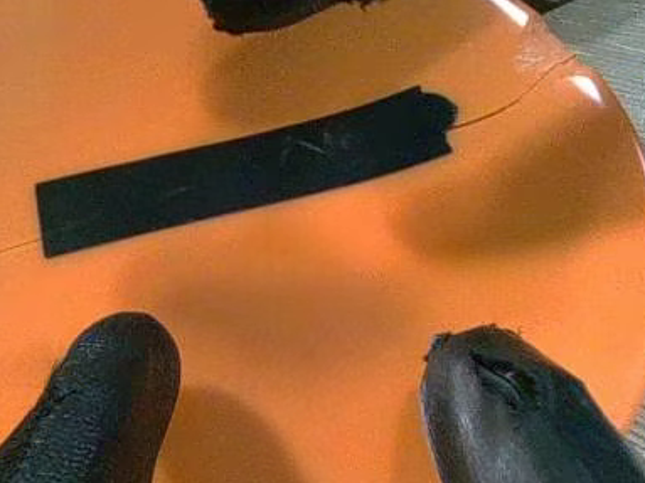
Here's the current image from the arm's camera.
- Estimate how far from the lens pixel <256, 332> is.
- 12 cm
- Looking at this photo, what's the depth of pixel <261, 329>?
- 12 cm
- Distance of pixel <630, 463> relative to pixel <293, 239>?
- 8 cm
- Let me know the depth of pixel <293, 239>.
- 13 cm
- Can you measure pixel <376, 317> to pixel <142, 345>?
- 5 cm
